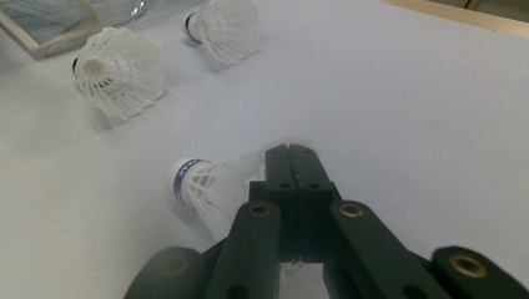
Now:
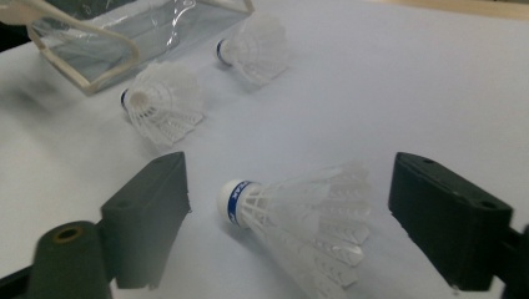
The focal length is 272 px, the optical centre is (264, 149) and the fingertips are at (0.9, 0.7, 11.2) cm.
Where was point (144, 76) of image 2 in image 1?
[98, 42]
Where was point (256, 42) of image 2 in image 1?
[227, 21]
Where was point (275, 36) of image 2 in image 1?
[247, 16]
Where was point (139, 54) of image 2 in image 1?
[99, 20]
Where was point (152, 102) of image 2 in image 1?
[109, 73]
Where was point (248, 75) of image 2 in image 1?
[217, 54]
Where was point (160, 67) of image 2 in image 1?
[117, 33]
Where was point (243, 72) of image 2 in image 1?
[212, 50]
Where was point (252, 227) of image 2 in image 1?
[195, 206]
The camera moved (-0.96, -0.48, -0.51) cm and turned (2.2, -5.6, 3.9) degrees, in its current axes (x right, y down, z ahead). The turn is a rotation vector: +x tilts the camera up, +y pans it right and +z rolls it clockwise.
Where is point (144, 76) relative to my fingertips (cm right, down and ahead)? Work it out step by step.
In image 1: (98, 42)
Lens distortion: small
Corrected for the turn = (98, 42) rotated by (-2.2, 5.6, -3.9) degrees = (128, 69)
Disparity in x = 128 - 144 = -16 px
Pixels from centre = 128 - 264 = -136 px
Depth = (focal length * move right - pixels from centre * move ahead) / disparity = (272 * (-0.96) - (-136) * (-0.51)) / (-16) = (-261.12 - 69.36) / (-16) = -330.48 / (-16) = 20.7 cm
Right of the camera = (x - centre x) * depth / focal length = (144 - 264) * 20.7 / 272 = -9.1 cm
Down from the camera = (y - centre y) * depth / focal length = (76 - 149) * 20.7 / 272 = -5.6 cm
From the fingertips = (right, down, depth) - fingertips = (-9.1, -5.6, 20.7) - (0.9, 0.7, 11.2) = (-10.0, -6.3, 9.5) cm
If I closed now, would that point be between the fingertips? no
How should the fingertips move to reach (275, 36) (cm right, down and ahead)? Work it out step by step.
In image 1: (247, 16)
Lens distortion: small
Corrected for the turn = (247, 16) rotated by (-2.2, 5.6, -3.9) degrees = (265, 30)
Disparity in x = 265 - 275 = -10 px
Pixels from centre = 265 - 264 = 1 px
Depth = (focal length * move right - pixels from centre * move ahead) / disparity = (272 * (-0.96) - 1 * (-0.51)) / (-10) = (-261.12 - (-0.51)) / (-10) = -260.61 / (-10) = 26.1 cm
Right of the camera = (x - centre x) * depth / focal length = (275 - 264) * 26.1 / 272 = 1.1 cm
Down from the camera = (y - centre y) * depth / focal length = (36 - 149) * 26.1 / 272 = -10.8 cm
From the fingertips = (right, down, depth) - fingertips = (1.1, -10.8, 26.1) - (0.9, 0.7, 11.2) = (0.2, -11.5, 14.9) cm
If I closed now, would that point be between the fingertips? no
